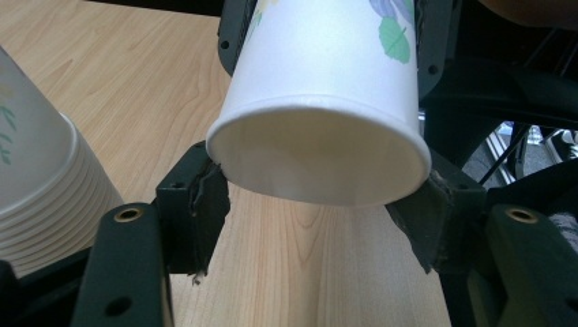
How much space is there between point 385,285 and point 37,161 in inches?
8.31

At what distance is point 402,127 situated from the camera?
0.222 feet

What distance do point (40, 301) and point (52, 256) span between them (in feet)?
0.336

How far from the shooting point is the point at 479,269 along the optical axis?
76 mm

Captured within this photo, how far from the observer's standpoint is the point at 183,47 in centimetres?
38.3

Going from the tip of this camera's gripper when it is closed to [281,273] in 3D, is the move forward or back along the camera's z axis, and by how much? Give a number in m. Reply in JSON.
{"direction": "forward", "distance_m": 0.096}

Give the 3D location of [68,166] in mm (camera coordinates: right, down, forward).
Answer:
(-99, 1, 132)

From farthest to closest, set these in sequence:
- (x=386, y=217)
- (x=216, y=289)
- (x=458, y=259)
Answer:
(x=386, y=217)
(x=216, y=289)
(x=458, y=259)

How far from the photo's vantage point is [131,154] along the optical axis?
0.262 metres

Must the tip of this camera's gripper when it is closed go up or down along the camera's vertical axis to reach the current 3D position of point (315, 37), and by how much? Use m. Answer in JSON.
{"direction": "up", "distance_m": 0.032}

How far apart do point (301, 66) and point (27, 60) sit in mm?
412

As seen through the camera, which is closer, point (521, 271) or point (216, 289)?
point (521, 271)

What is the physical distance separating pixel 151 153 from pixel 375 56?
242 millimetres

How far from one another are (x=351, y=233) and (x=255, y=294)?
8.6 cm

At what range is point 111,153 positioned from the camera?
0.857 ft

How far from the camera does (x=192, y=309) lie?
18.7 centimetres

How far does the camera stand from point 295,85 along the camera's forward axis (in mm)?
66

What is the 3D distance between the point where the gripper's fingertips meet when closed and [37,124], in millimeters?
112

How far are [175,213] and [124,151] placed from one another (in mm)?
222

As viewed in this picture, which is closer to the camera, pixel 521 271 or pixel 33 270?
pixel 521 271

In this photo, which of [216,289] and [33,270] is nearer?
[33,270]

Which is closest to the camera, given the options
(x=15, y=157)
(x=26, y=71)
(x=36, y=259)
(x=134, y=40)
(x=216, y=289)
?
(x=15, y=157)

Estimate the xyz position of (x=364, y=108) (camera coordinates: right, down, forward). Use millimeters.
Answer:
(16, -12, 64)

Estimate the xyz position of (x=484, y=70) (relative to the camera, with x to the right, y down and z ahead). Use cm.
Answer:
(23.2, -11.1, 34.8)

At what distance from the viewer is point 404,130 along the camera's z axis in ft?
0.223

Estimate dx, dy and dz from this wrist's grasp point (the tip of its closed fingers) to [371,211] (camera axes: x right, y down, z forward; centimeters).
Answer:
(5.9, 3.8, 13.6)

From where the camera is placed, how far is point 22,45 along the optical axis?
0.351 metres
